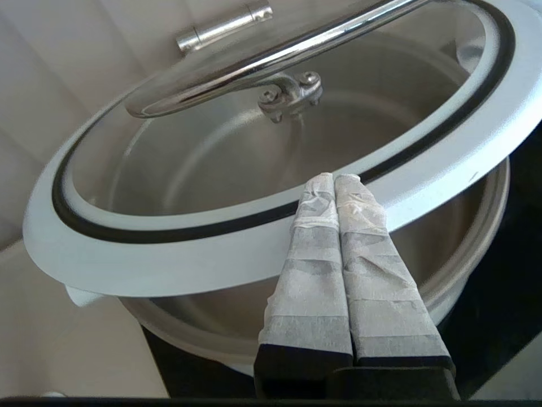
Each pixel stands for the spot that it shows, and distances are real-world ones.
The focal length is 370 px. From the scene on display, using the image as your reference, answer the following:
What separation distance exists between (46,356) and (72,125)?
0.244 meters

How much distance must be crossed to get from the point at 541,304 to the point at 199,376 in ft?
0.981

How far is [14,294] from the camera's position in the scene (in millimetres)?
440

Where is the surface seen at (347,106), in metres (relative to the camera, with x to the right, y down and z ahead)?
(0.079, -0.099, 0.373)

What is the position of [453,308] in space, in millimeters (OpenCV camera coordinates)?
(155, 89, 299)

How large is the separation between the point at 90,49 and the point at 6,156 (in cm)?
14.8

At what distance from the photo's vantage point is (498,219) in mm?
211

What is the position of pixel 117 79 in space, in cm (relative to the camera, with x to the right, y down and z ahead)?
(-16.7, -13.6, 42.0)

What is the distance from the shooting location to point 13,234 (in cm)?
47.4

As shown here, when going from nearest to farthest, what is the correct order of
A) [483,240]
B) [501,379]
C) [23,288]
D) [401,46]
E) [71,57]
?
[483,240]
[501,379]
[401,46]
[71,57]
[23,288]

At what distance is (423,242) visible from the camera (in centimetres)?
30.5

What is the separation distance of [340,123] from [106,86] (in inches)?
10.17

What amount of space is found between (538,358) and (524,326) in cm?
2.5

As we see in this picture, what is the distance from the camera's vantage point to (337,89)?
0.372 m

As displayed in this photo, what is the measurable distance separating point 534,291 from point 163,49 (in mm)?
441

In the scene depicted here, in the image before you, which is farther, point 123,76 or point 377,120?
point 123,76

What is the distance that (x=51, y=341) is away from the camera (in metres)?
0.393

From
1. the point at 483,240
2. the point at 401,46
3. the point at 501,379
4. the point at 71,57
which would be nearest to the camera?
the point at 483,240

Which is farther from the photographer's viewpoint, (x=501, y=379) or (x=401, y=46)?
(x=401, y=46)

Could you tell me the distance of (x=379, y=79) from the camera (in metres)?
0.352

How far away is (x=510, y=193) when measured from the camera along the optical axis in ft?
1.120

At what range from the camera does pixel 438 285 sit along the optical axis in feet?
0.659

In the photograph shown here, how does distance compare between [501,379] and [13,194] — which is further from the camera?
[13,194]
